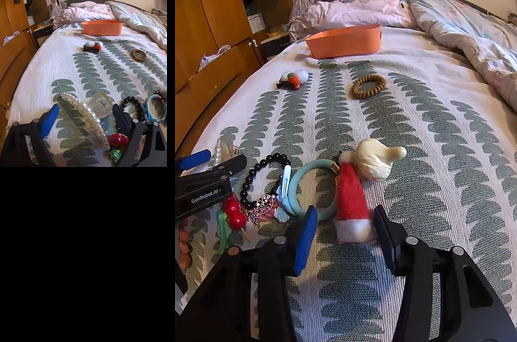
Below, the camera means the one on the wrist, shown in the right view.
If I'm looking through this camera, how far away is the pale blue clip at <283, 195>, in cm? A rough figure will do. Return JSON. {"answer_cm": 15}
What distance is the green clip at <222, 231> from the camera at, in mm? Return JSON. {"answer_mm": 130}
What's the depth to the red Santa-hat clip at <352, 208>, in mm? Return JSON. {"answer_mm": 108}
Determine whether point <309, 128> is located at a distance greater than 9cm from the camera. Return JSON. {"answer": true}
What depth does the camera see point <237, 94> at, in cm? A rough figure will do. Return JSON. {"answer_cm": 32}
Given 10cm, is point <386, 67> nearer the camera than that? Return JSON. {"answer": false}
